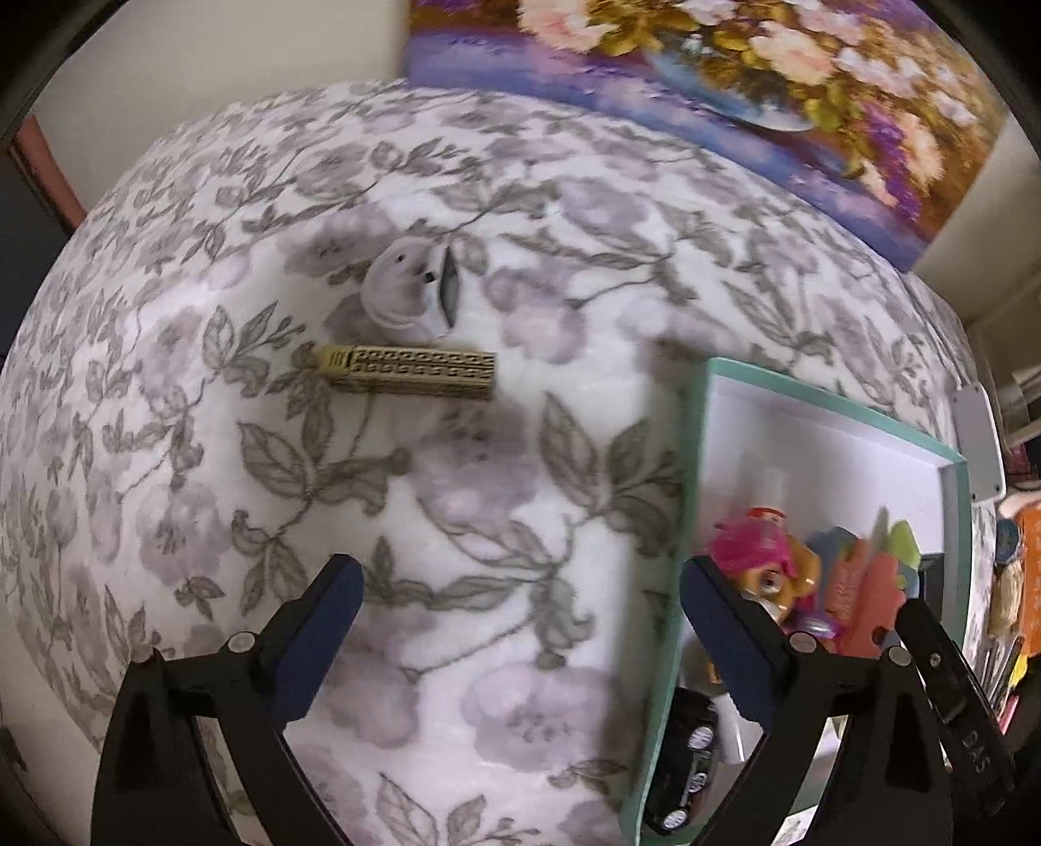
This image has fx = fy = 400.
Turn this picture through a half turn: is the gold lighter seen at (359, 368) then on the left or right of it?
[A] left [B] right
[B]

Is the claim 'the gold lighter seen at (359, 368) is not on the right side of the photo' correct?
[A] yes [B] no
[A]

